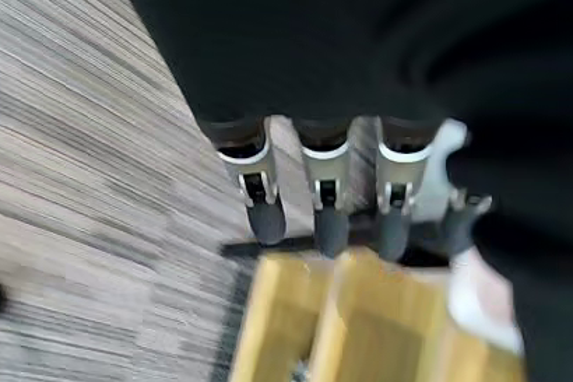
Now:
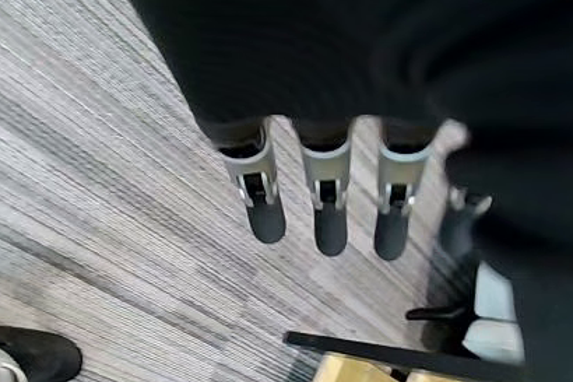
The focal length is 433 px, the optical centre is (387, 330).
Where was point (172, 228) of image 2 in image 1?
[68, 141]
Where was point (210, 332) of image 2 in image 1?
[137, 251]
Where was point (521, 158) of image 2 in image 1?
on the gripper
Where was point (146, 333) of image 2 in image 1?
[67, 258]
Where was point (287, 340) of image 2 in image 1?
[223, 253]
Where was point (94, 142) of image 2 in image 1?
out of view
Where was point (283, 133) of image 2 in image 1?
hidden
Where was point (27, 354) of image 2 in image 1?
out of view
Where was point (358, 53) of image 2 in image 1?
on the gripper
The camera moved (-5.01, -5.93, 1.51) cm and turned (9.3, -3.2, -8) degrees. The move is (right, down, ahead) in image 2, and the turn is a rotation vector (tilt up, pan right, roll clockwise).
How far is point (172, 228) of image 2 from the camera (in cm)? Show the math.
In image 1: (68, 141)
Lens distortion: small
Without the rotation = (68, 141) rotated by (-9.3, 3.2, 8) degrees = (143, 189)
Parallax in y = 189 - 228 = -39 px
Pixels from centre = 189 - 330 = -141 px
Depth = (focal length * move down - pixels from centre * move ahead) / parallax = (433 * (-5.93) - (-141) * 1.51) / (-39) = (-2567.69 - (-212.91)) / (-39) = -2354.78 / (-39) = 60.4 cm
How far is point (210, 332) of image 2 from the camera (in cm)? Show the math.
In image 1: (137, 251)
Lens distortion: small
Without the rotation = (137, 251) rotated by (-9.3, 3.2, 8) degrees = (181, 293)
Parallax in y = 293 - 332 = -39 px
Pixels from centre = 293 - 330 = -37 px
Depth = (focal length * move down - pixels from centre * move ahead) / parallax = (433 * (-5.93) - (-37) * 1.51) / (-39) = (-2567.69 - (-55.87)) / (-39) = -2511.82 / (-39) = 64.4 cm
